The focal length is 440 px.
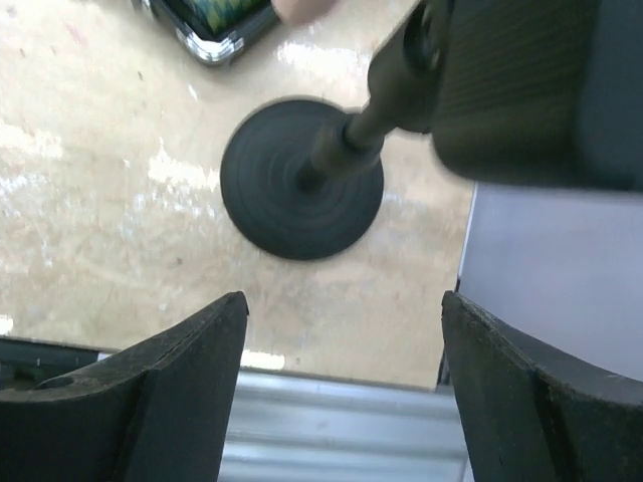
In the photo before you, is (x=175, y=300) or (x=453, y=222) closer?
(x=175, y=300)

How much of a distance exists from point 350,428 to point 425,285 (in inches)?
4.62

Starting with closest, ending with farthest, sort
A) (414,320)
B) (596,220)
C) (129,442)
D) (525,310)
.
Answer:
(129,442)
(596,220)
(525,310)
(414,320)

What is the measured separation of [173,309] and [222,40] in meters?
0.170

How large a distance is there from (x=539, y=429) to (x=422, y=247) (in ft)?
0.832

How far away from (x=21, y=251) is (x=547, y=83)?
1.013 feet

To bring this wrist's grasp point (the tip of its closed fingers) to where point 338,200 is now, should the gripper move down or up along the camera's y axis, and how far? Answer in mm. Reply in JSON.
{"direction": "up", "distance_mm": 55}

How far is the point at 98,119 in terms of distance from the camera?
0.280 m

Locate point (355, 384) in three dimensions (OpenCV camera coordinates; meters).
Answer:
(0.025, 0.105, 0.316)

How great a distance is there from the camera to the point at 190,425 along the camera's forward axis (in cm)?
9.3

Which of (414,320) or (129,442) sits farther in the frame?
(414,320)

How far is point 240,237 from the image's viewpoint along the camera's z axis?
0.978 ft

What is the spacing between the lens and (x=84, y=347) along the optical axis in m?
0.281

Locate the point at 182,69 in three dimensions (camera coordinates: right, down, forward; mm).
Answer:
(-90, -111, 288)

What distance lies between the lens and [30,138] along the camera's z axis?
0.273 meters

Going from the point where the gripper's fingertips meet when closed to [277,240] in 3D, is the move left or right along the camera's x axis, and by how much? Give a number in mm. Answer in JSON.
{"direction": "left", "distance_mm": 35}

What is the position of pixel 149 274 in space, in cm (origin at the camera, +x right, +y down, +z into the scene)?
(-11.1, 2.2, 28.8)

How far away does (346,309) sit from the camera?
1.029 feet

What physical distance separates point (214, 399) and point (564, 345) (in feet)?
0.730

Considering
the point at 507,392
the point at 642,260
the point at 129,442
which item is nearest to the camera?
the point at 129,442

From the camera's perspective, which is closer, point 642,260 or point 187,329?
point 187,329

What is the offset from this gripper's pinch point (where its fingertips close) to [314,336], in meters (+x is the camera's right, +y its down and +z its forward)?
(-0.011, 0.040, 0.162)

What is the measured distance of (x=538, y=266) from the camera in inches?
11.27

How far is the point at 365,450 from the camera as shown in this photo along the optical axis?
0.313 m

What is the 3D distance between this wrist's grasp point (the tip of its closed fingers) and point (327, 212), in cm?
15.3

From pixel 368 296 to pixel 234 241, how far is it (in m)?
0.102

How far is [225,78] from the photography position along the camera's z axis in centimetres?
29.3
